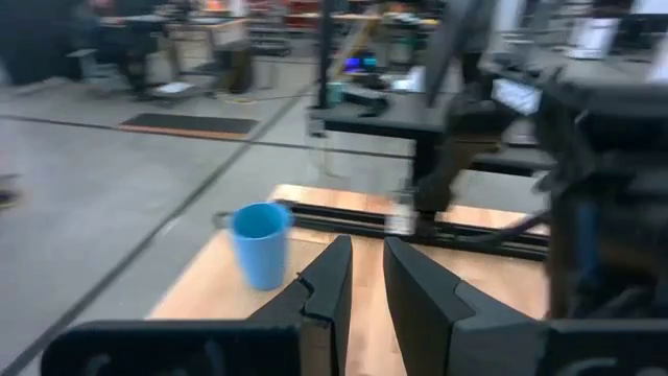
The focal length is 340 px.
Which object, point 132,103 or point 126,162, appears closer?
point 126,162

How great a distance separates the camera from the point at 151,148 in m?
3.074

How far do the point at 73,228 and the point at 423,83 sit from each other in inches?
87.53

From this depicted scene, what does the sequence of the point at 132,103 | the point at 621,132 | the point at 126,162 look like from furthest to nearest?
1. the point at 132,103
2. the point at 126,162
3. the point at 621,132

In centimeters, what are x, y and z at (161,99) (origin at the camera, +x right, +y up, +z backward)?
(-222.6, 116.1, -424.9)

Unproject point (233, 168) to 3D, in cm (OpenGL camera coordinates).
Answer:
(-84.9, 18.7, -276.4)

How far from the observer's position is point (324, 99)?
1.103 metres

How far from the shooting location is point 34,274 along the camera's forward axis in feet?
5.735

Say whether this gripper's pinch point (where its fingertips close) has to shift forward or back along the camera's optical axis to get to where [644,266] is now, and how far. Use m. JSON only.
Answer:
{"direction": "forward", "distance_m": 0.059}

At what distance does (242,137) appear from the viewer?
330.2 cm

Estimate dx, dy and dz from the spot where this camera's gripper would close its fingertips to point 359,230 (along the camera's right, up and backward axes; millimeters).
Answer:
(42, -71, -683)

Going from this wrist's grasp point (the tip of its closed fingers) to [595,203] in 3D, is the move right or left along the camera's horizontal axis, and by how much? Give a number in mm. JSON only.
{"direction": "right", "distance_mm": 146}

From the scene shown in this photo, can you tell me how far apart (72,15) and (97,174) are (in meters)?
2.646

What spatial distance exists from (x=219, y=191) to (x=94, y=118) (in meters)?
2.301

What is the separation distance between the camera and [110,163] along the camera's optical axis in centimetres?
282.1

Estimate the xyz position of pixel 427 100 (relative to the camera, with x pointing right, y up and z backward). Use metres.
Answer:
(0.313, 0.314, -1.169)

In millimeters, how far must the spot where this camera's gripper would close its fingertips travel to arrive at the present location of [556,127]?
199

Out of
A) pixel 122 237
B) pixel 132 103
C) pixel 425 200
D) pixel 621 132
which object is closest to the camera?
pixel 621 132

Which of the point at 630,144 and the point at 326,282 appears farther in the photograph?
the point at 630,144

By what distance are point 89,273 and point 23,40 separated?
13.039 feet

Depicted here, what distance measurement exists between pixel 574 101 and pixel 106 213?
8.564 ft

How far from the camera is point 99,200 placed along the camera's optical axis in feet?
7.689

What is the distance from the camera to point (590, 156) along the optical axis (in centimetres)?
20.9

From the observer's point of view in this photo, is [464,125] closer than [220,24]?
Yes

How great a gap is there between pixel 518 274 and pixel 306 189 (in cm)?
56.4

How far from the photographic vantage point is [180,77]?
467.1 cm

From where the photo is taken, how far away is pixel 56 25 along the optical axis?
408.2 cm
